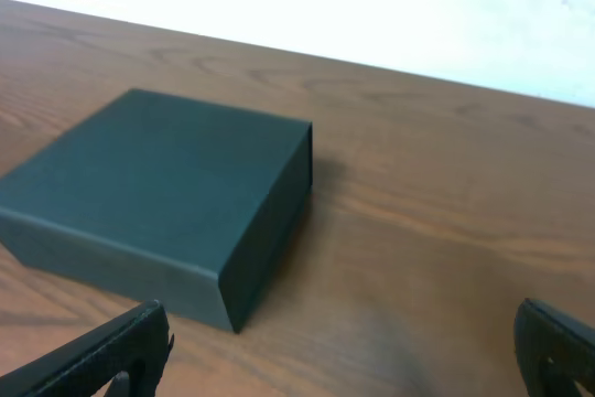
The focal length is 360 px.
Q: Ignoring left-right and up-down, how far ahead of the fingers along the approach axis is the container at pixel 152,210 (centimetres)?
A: Approx. 15.5 centimetres.
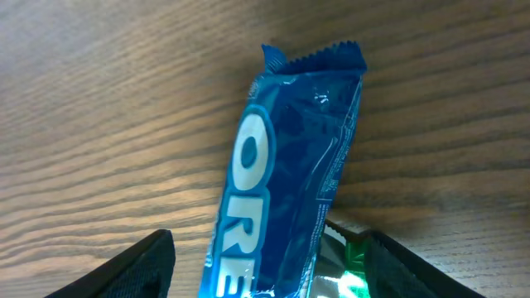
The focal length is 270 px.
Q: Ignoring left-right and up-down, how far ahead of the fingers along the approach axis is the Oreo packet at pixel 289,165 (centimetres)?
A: Approx. 1.5 centimetres.
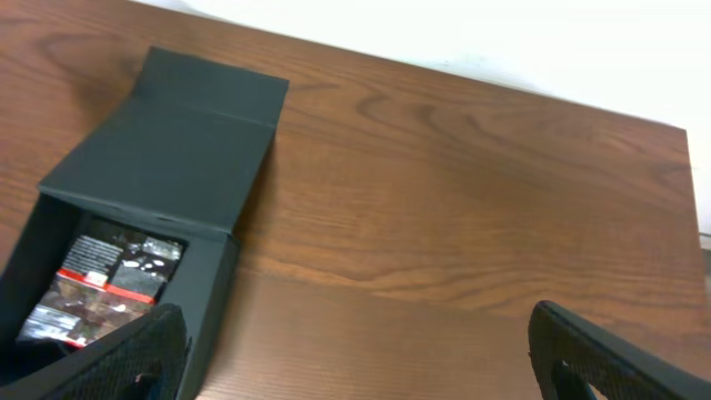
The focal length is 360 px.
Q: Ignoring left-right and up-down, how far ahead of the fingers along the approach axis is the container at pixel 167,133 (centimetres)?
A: Approx. 37.4 centimetres.
